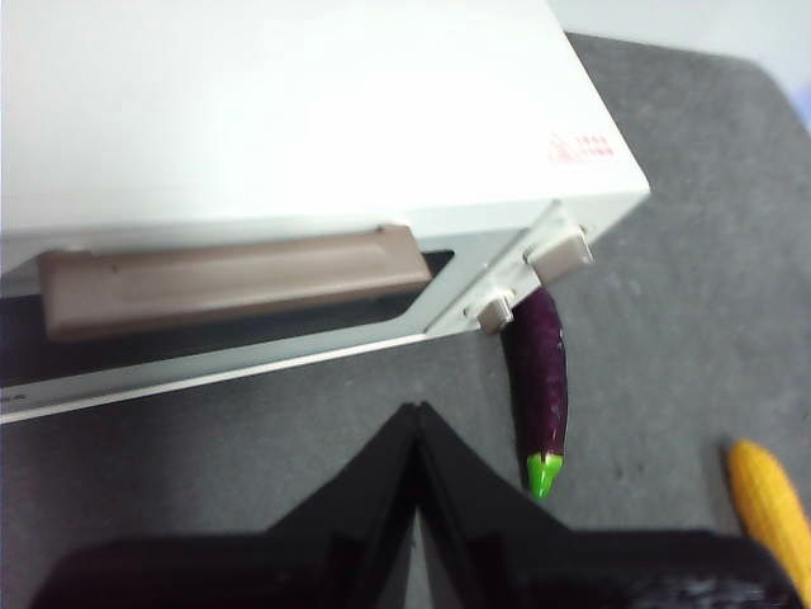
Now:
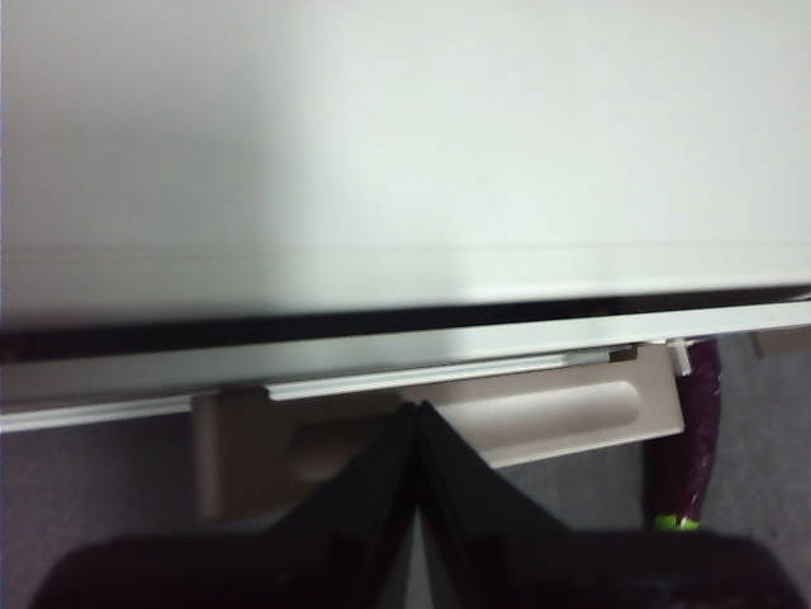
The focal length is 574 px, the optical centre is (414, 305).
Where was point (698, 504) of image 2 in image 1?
[559, 440]
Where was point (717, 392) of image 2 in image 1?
[560, 347]
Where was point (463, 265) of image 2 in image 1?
[234, 197]
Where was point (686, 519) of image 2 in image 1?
[549, 454]
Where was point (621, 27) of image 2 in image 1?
[355, 47]
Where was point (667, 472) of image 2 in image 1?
[529, 419]
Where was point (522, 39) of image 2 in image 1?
[276, 58]
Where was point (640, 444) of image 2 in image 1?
[508, 403]
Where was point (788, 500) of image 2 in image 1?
[650, 437]
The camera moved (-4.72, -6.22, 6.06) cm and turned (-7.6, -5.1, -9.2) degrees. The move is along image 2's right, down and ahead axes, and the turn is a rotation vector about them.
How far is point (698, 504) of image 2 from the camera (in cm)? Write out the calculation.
Same point in image 1: (559, 440)
Lens distortion: small
Corrected for the turn = (559, 440) rotated by (7.6, 5.1, 9.2) degrees = (593, 390)
Disparity in y = 390 - 504 = -114 px
Pixels from centre = 390 - 305 = 85 px
Depth = (focal length × move down - pixels from centre × move ahead) / disparity = (574 × (-6.22) - 85 × 6.06) / (-114) = (-3570.28 - 515.1) / (-114) = -4085.38 / (-114) = 35.8 cm
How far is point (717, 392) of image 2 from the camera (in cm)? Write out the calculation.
Same point in image 1: (560, 347)
Lens distortion: small
Corrected for the turn = (560, 347) rotated by (7.6, 5.1, 9.2) degrees = (612, 299)
Disparity in x = 612 - 717 = -105 px
Pixels from centre = 612 - 414 = 198 px
Depth = (focal length × move right - pixels from centre × move ahead) / disparity = (574 × (-4.72) - 198 × 6.06) / (-105) = (-2709.28 - 1199.88) / (-105) = -3909.16 / (-105) = 37.2 cm
